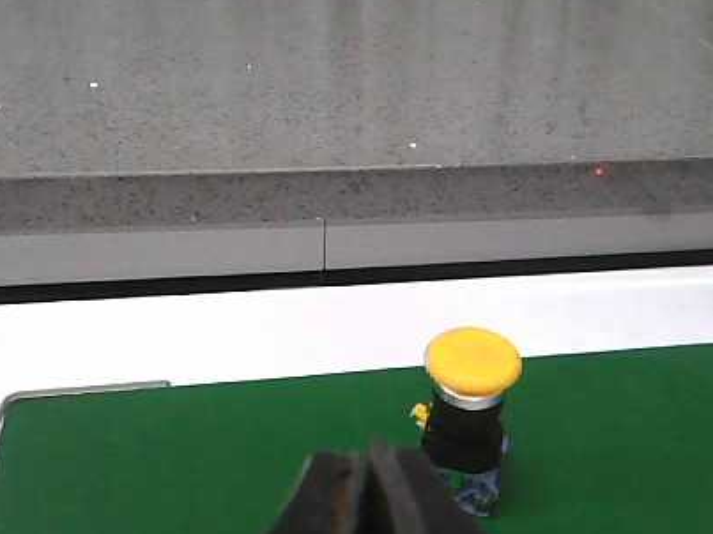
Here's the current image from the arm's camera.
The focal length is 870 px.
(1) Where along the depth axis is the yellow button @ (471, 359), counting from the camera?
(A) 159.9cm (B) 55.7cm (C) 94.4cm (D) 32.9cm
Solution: D
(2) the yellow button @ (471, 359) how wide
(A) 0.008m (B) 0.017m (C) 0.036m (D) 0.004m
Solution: C
